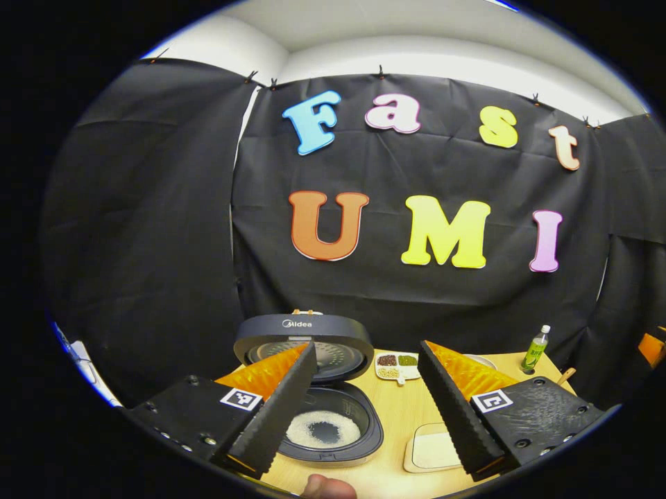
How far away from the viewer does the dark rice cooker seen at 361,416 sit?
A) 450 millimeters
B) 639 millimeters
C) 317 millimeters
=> C) 317 millimeters
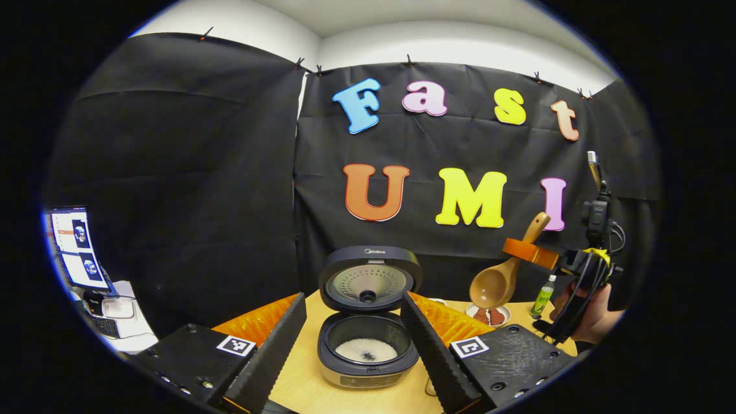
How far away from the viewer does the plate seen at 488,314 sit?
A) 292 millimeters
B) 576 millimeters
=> B) 576 millimeters
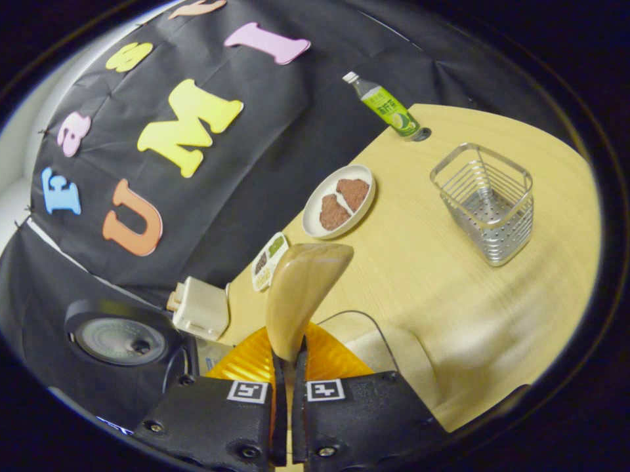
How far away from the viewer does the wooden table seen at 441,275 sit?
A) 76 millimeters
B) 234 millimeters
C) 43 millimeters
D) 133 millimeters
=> B) 234 millimeters
